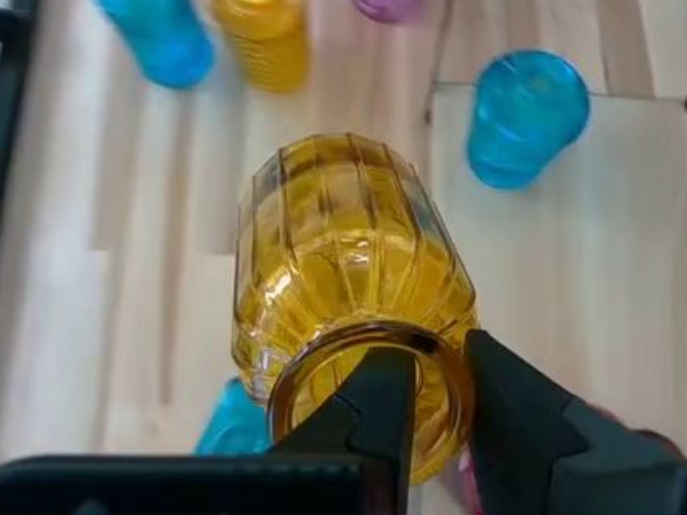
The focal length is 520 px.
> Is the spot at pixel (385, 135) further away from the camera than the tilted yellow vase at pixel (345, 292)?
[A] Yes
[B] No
A
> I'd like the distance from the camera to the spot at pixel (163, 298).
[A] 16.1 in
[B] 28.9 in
A
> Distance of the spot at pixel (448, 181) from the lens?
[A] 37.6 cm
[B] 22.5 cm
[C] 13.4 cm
A
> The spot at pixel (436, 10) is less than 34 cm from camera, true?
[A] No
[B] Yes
A
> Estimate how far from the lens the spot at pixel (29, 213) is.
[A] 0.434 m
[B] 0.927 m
A
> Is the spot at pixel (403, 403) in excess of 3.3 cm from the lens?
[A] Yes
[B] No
A
